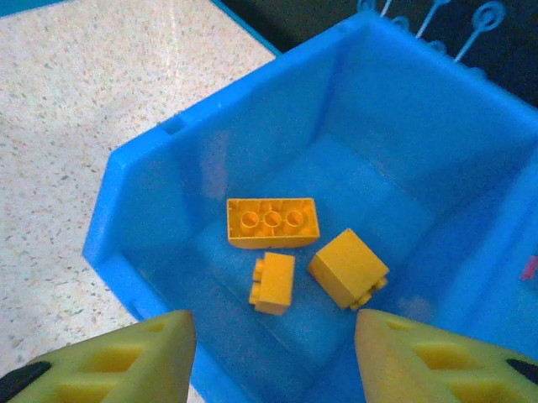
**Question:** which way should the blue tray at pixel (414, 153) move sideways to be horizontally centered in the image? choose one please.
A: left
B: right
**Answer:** A

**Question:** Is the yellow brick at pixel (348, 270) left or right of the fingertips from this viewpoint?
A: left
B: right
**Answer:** B

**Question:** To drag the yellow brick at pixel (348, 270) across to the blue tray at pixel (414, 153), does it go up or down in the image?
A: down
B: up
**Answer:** B

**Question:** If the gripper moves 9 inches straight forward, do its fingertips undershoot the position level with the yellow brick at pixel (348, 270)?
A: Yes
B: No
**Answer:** B

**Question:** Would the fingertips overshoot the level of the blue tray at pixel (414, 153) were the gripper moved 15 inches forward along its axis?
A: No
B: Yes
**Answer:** B

